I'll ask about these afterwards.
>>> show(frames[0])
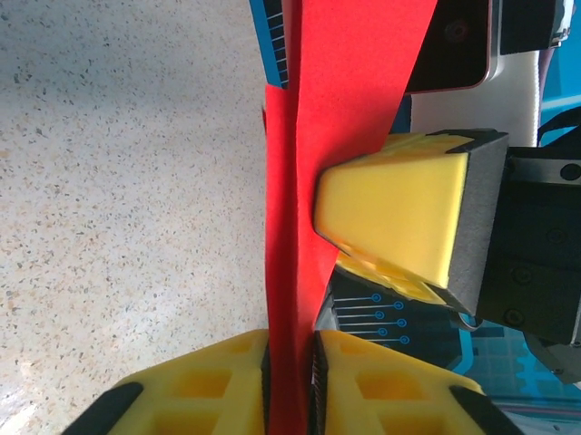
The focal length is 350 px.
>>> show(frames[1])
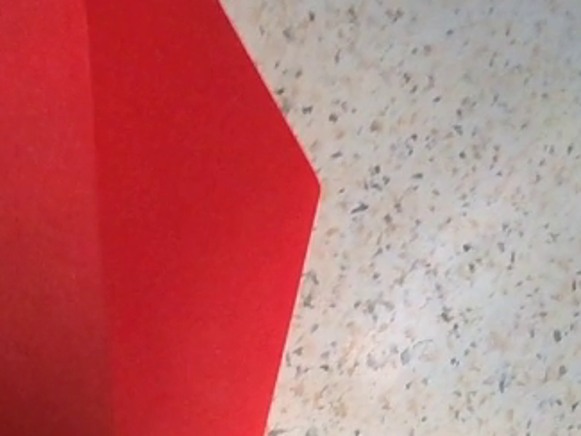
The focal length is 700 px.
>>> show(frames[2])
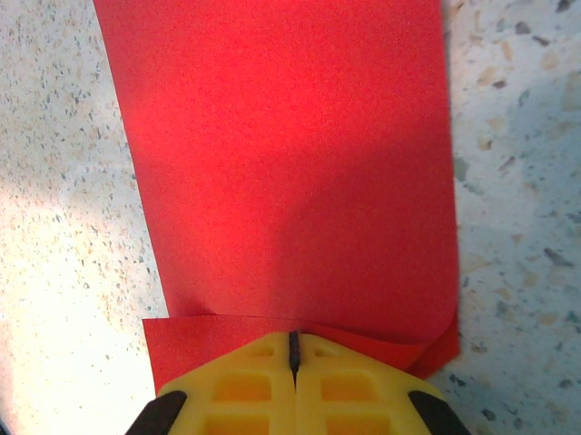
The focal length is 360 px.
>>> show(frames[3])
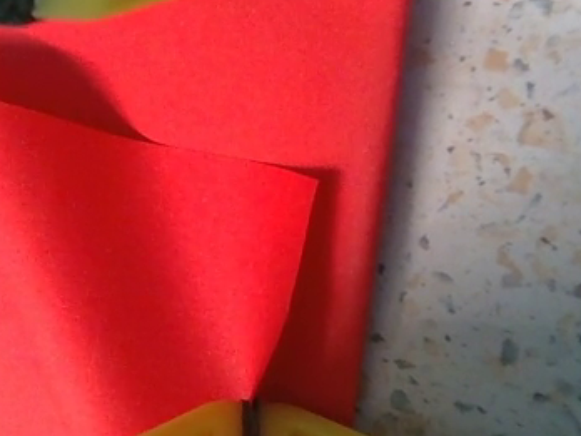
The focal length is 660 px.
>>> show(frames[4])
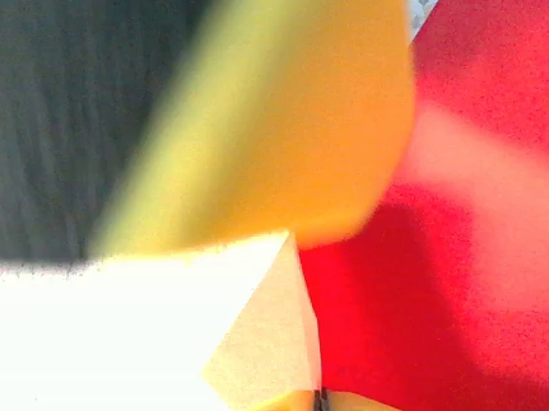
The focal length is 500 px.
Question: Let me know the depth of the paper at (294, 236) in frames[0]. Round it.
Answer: 0.08 m from the camera.

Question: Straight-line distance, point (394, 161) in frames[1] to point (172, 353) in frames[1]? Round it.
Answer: That's roughly 0.08 m.

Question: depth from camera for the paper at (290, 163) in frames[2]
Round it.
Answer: About 0.08 m.

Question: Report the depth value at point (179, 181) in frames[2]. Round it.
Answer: Approximately 0.11 m.

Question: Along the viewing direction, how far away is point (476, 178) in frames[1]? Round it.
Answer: 0.20 m or so.

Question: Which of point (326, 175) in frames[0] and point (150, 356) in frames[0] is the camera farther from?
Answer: Probably point (150, 356) in frames[0].

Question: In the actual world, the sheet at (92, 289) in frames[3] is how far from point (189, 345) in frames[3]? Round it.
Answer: They're about 0.02 m apart.

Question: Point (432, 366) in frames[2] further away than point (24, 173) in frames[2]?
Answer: no

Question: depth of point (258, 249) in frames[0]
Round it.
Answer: Roughly 0.46 m from the viewpoint.

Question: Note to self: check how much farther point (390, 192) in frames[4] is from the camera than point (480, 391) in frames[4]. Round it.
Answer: Approximately 0.02 m.

